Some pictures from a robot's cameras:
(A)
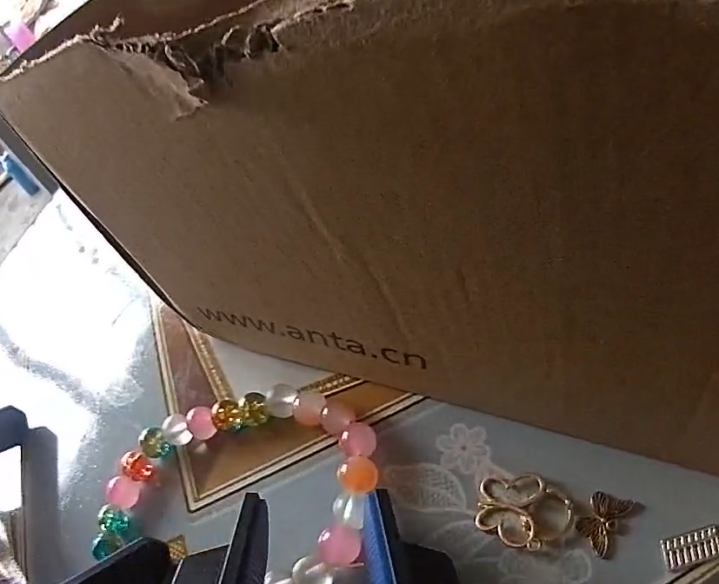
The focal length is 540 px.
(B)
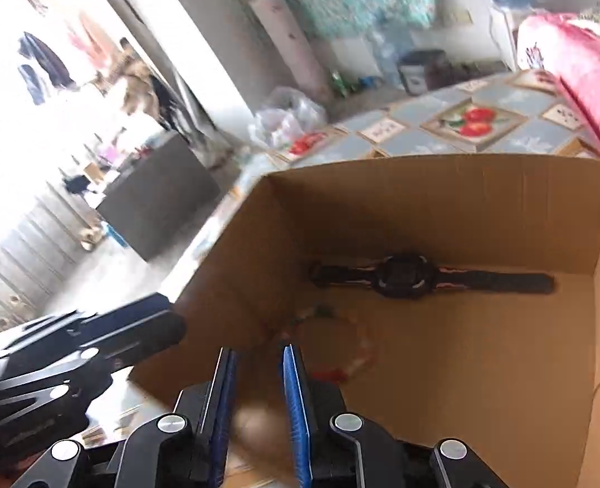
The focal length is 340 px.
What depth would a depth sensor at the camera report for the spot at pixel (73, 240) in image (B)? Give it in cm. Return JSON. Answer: {"answer_cm": 196.9}
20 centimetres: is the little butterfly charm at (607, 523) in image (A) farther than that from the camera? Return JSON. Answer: {"answer": false}
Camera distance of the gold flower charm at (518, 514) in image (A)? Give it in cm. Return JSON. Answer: {"answer_cm": 13.6}
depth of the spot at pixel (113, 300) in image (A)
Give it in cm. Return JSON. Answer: {"answer_cm": 25.3}
